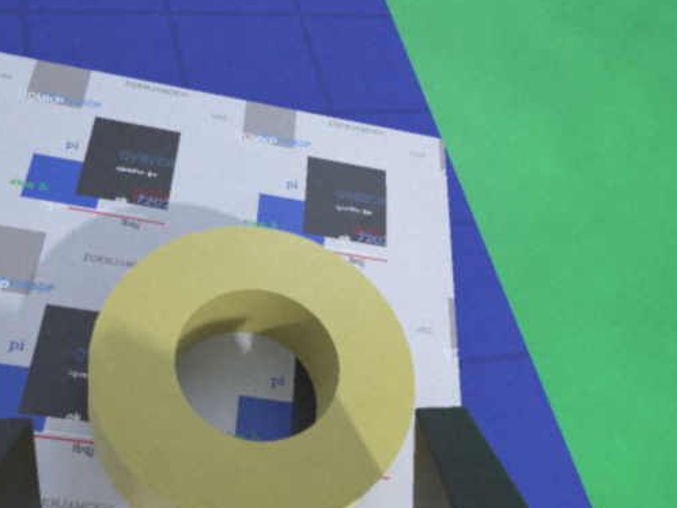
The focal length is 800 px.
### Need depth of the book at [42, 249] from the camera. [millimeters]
174 mm

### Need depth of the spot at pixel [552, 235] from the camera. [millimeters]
245 mm

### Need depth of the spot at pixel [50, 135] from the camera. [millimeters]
191 mm

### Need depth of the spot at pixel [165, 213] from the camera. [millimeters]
188 mm

